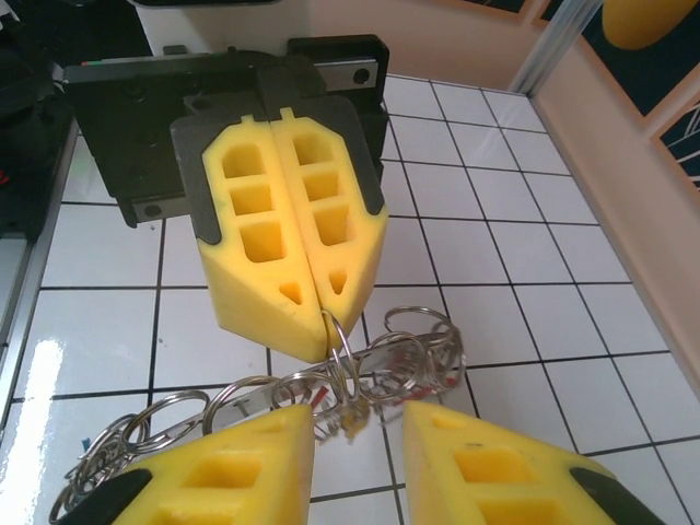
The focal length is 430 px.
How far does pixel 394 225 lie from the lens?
53.4 centimetres

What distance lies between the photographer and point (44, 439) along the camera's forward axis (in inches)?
12.70

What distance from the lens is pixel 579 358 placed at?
496mm

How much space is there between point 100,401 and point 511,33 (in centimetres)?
81.9

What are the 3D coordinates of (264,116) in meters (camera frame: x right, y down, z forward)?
(-0.024, -0.042, 0.121)

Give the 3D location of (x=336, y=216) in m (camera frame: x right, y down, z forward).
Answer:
(-0.004, -0.014, 0.115)

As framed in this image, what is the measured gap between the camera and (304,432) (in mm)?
80

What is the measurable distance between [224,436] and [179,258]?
0.391 metres

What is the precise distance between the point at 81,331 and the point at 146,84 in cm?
32.4

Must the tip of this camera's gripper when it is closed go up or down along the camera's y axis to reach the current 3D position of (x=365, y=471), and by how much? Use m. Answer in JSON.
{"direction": "down", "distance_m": 0.142}

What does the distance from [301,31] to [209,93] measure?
3.9 centimetres

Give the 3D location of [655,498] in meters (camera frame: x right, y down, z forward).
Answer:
(0.305, 0.230, 0.426)

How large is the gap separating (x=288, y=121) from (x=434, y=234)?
44.1cm

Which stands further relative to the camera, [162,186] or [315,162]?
[162,186]

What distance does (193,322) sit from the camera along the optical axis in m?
0.402

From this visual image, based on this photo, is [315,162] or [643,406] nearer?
[315,162]

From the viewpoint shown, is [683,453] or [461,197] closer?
[683,453]

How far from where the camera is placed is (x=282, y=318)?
0.104 m

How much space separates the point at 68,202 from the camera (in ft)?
1.426

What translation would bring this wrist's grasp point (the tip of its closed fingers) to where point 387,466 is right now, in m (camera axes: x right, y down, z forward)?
(0.031, 0.140, 0.284)

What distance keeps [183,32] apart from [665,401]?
0.598 meters

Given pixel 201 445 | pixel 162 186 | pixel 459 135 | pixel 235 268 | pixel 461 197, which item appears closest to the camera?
pixel 201 445

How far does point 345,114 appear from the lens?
0.125 meters

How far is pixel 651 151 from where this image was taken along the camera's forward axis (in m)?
0.613

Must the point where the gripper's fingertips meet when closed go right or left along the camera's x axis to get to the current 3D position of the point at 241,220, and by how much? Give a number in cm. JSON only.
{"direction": "left", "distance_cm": 2.9}

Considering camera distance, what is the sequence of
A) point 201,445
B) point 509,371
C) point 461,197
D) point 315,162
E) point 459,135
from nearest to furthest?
point 201,445
point 315,162
point 509,371
point 461,197
point 459,135

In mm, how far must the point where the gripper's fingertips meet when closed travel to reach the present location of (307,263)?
40
